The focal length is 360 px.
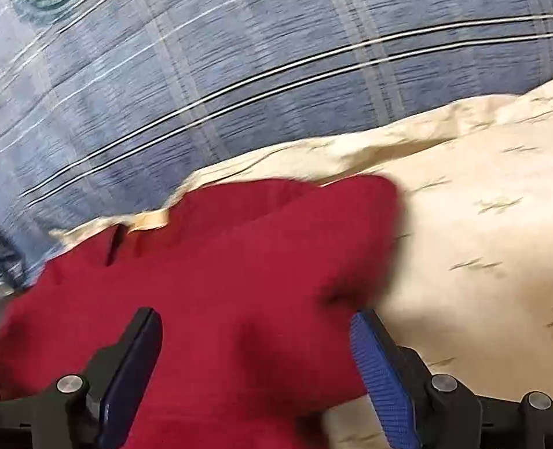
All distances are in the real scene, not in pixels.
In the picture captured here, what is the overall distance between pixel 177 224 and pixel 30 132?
0.230m

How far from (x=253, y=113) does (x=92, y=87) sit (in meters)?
0.167

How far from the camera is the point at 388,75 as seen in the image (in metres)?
0.247

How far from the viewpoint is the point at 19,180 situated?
0.362m

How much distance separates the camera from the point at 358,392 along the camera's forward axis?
138mm

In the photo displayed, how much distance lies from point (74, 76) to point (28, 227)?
0.230 m

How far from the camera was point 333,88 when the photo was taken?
261mm

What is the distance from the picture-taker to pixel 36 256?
0.435m

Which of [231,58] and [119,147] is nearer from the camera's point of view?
[231,58]

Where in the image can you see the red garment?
(222, 284)

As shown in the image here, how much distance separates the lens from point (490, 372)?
12.0 centimetres

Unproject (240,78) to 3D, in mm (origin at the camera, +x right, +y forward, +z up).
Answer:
(-28, 270, 117)

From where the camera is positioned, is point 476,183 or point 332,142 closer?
point 476,183

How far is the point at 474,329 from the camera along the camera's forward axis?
0.136m

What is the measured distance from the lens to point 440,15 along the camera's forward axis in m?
0.212

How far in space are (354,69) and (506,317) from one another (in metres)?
0.203

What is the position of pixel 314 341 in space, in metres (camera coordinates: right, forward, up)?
(0.017, 0.148, -0.051)

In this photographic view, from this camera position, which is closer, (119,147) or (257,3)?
(257,3)
